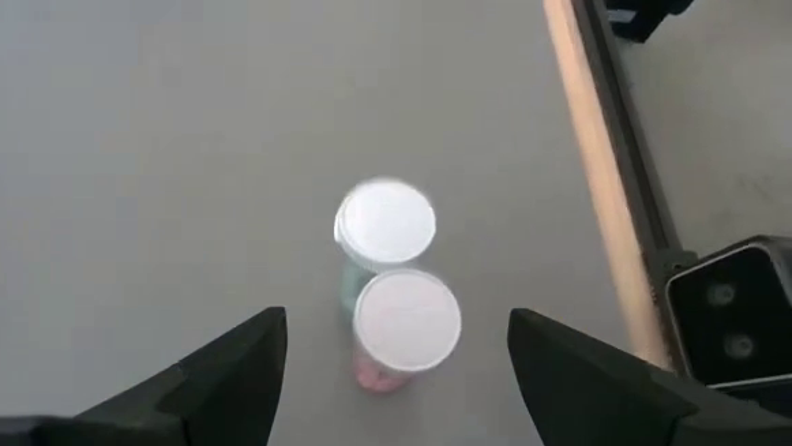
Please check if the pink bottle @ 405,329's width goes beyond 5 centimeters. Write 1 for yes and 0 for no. 0
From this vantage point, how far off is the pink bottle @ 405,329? 10.5 centimeters.
